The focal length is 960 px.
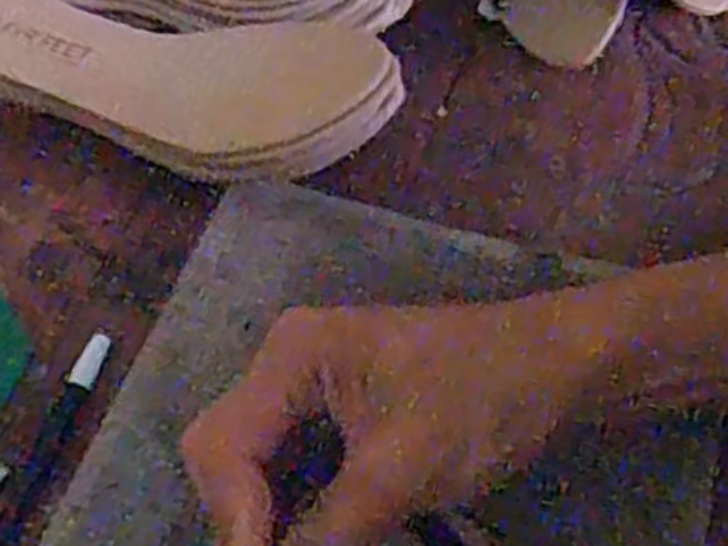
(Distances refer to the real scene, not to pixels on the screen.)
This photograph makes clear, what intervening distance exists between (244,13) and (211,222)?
0.347ft

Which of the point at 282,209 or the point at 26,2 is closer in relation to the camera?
the point at 282,209

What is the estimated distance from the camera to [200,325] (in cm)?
39.3

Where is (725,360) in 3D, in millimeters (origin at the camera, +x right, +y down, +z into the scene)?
(147, 35, 387)

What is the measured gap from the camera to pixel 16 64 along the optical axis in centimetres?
46.0

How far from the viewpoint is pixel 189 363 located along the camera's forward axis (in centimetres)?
38.6

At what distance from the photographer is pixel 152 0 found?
1.531 ft

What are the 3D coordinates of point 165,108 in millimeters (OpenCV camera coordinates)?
(-91, -75, 442)

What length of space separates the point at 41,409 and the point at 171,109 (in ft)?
0.471

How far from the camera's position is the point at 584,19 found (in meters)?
0.464

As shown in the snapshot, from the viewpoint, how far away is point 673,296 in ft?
1.289

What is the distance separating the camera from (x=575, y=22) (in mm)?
467

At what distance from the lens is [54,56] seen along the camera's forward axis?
0.461 metres

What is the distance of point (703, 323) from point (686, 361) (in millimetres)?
17

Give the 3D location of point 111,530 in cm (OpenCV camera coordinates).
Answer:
(-8.7, 8.9, 34.5)

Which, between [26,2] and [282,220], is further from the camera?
[26,2]

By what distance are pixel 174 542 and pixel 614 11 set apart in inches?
12.18

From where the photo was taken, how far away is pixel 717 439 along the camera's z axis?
38.5cm

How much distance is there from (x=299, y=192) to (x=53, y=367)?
0.401ft

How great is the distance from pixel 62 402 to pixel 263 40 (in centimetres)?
17.9

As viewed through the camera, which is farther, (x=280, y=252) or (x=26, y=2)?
(x=26, y=2)
